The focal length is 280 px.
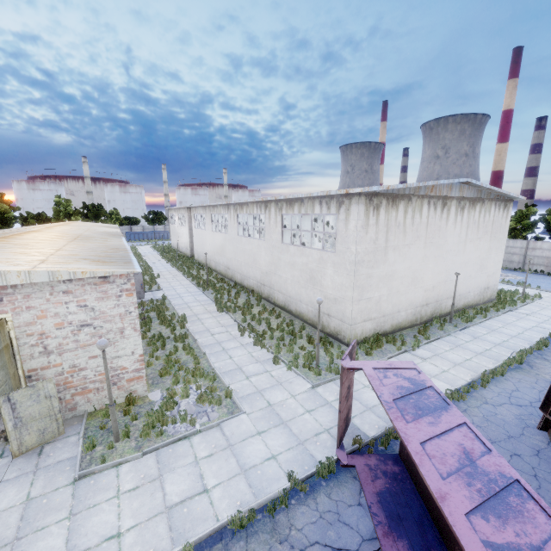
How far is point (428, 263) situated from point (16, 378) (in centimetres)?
1971

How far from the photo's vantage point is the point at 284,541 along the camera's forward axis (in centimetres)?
604

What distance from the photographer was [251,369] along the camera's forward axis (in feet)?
41.4

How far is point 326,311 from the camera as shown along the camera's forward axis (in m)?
16.0

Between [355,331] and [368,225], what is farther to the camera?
[355,331]

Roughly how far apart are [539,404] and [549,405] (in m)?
2.48

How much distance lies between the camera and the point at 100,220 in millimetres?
74375

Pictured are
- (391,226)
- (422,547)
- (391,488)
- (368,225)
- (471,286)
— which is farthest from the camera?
(471,286)

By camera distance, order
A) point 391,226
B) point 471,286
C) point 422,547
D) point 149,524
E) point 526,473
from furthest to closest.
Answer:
point 471,286
point 391,226
point 526,473
point 149,524
point 422,547

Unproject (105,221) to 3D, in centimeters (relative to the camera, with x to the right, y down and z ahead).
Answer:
(-4610, -1459, 7469)

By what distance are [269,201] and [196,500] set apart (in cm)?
1750

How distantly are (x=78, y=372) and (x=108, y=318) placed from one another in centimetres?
209

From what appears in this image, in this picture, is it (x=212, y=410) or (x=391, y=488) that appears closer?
(x=391, y=488)

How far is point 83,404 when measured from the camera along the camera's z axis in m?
9.87

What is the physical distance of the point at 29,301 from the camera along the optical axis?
28.1 feet

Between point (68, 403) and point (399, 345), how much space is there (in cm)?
1493

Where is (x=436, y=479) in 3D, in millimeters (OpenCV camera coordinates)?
(2408, 3037, 4109)

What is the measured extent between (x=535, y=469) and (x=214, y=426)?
372 inches

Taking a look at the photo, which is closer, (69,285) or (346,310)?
(69,285)

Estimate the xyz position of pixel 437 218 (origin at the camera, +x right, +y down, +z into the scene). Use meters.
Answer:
(9.70, -3.42, 16.47)

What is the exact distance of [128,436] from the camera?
8.78m

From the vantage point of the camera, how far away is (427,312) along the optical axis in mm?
17859

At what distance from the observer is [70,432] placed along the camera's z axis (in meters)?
9.07
